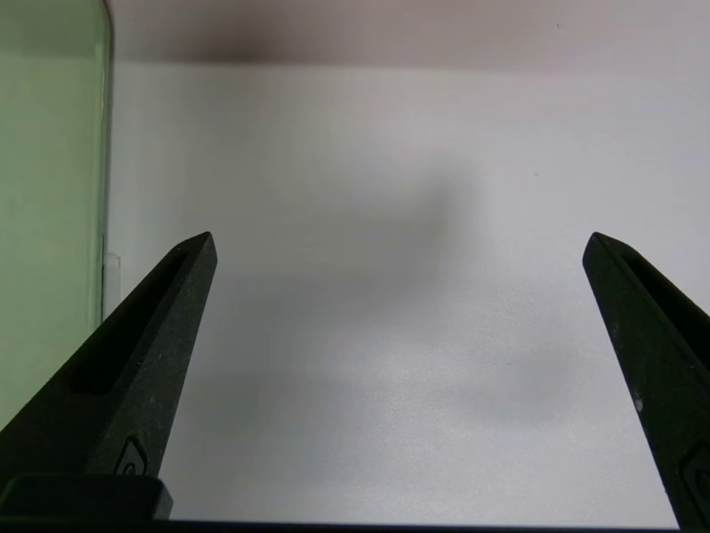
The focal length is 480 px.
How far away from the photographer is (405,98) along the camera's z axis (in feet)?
0.707

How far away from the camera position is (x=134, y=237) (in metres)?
0.213

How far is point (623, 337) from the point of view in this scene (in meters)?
0.095

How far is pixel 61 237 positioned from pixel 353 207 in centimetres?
12.9

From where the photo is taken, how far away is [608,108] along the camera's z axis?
216mm

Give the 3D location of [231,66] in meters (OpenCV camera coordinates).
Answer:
(-0.056, -0.089, 0.215)

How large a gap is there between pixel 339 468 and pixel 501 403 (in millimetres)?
77

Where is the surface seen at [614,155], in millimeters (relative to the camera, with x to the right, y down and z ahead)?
(117, -50, 216)

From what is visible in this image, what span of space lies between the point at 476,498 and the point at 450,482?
1.4 centimetres

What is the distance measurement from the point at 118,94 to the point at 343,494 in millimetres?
205

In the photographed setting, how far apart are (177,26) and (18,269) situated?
0.422 ft

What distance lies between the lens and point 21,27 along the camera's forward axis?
0.211m

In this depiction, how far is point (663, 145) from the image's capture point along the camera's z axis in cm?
21.6

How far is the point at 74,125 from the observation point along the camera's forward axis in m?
0.211

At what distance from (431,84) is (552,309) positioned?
11.5cm

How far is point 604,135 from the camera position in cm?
21.6

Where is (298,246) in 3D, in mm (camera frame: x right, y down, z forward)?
(-25, -9, 214)

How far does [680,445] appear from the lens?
0.251 feet
